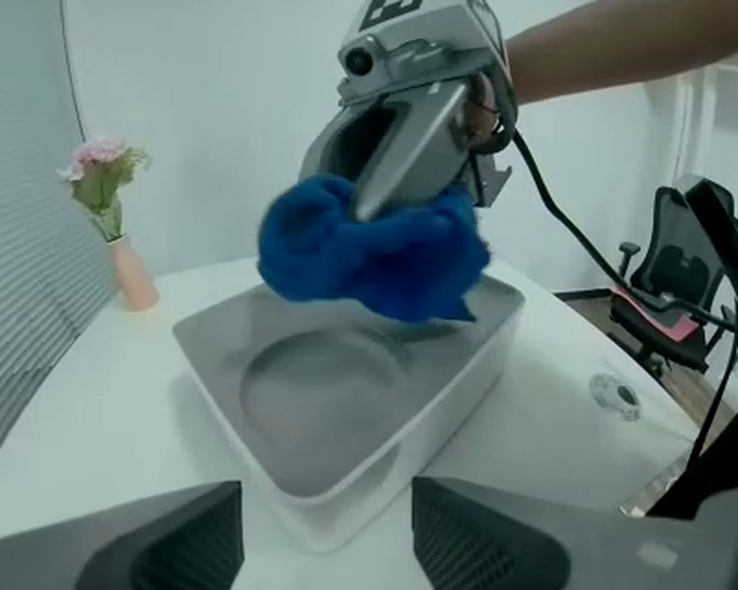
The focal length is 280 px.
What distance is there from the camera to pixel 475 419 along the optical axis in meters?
0.23

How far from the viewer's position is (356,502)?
11.1 centimetres

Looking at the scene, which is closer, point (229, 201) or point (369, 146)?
point (369, 146)

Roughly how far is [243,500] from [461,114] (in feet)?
0.90

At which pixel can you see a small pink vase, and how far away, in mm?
(133,276), 364 mm

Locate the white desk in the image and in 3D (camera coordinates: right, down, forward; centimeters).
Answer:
(92, 423), at (-29.0, 12.7, 18.5)

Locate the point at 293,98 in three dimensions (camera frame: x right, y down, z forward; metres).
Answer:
(-0.230, -0.682, 0.849)

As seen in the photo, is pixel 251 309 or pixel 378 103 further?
pixel 251 309

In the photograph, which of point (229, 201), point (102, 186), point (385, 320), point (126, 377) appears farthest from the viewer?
point (229, 201)

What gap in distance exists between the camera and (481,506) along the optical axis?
0.05 m

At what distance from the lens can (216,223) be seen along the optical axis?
0.94 metres

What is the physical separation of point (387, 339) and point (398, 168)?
0.344 feet

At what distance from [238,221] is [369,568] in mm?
1080

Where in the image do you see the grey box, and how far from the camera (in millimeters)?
[326,399], 135 millimeters

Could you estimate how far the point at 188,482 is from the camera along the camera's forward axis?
0.517 ft

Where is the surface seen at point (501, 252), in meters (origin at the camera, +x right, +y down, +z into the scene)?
(0.777, -0.260, 1.613)

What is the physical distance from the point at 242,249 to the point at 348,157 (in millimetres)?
986

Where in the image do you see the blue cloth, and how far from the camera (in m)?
(372,250), 0.116 m

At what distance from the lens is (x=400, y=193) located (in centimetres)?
11.9

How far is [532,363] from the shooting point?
0.951 ft

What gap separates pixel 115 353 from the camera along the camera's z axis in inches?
11.24
